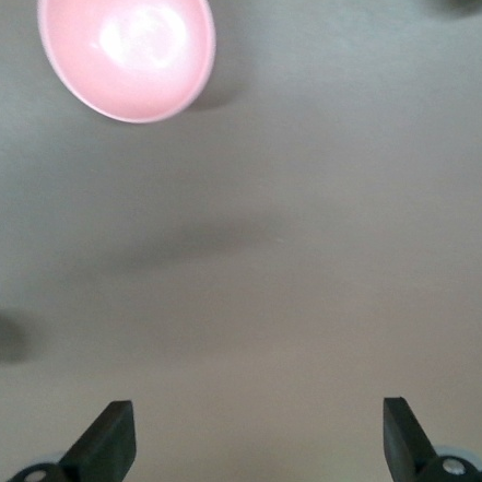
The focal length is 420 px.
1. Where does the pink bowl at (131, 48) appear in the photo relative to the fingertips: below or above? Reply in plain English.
In the photo, the pink bowl at (131, 48) is above the fingertips.
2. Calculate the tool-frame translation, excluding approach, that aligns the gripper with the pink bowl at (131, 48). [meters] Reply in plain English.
To line the gripper up with the pink bowl at (131, 48) in its own frame, it should move 0.128 meters to the left and 0.214 meters up.
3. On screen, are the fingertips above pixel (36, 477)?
Yes.
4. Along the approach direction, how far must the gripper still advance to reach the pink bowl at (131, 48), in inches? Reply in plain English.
The fingertips would draw even with the pink bowl at (131, 48) after a forward move of 9.4 inches.
